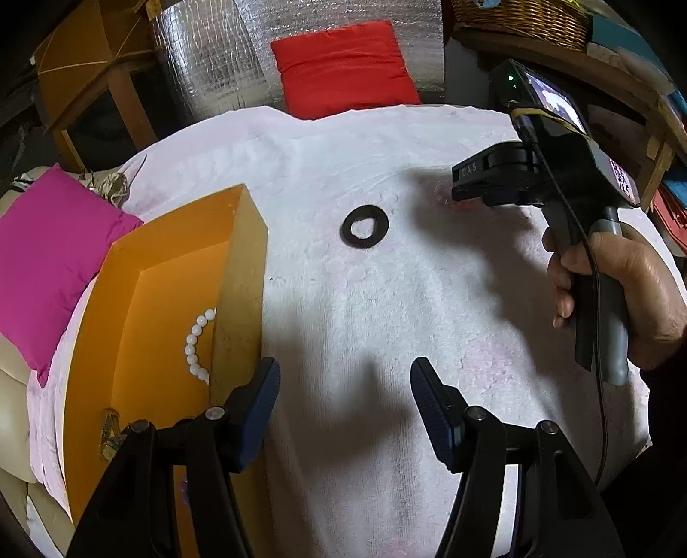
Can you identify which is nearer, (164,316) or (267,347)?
(267,347)

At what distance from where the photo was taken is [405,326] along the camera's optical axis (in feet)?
0.61

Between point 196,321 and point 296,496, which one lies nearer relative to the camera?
point 296,496

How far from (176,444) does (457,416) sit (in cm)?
9.2

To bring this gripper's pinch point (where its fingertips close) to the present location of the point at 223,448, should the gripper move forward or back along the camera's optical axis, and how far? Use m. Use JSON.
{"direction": "back", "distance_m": 0.066}

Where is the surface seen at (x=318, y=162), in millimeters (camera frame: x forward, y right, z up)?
(348, -35, 192)

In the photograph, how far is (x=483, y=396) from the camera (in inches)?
5.78

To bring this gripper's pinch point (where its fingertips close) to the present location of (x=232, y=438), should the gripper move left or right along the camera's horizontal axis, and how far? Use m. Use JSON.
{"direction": "left", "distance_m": 0.034}

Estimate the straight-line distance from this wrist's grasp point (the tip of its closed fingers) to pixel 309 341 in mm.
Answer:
65

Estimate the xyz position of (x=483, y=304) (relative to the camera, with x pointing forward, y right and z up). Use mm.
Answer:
(182, 108, -7)

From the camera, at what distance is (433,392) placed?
0.09 m

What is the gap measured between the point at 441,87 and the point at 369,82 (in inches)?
15.50

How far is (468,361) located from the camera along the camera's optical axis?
0.16m

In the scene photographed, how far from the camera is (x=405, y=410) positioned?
15.3cm

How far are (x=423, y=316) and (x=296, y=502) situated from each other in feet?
0.52

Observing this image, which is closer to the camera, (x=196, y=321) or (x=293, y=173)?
(x=196, y=321)

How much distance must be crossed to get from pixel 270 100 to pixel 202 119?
27.2 centimetres

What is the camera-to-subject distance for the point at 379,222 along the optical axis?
0.783ft

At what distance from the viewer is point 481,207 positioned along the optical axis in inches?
9.47

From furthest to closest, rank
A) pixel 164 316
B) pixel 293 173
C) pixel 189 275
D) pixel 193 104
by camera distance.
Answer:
pixel 193 104 > pixel 293 173 > pixel 189 275 > pixel 164 316

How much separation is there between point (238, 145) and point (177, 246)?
304 millimetres

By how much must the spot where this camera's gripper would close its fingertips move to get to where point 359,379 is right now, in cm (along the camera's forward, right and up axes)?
(3.9, 1.1, -2.1)

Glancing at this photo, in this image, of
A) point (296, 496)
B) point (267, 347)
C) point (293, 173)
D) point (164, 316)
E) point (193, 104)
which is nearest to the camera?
point (296, 496)

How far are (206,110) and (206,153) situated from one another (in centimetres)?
53.9

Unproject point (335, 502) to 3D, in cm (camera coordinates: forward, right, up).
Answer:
(12.9, -0.5, -13.1)

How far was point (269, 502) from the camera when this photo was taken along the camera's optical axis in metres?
0.13

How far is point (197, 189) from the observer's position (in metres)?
0.42
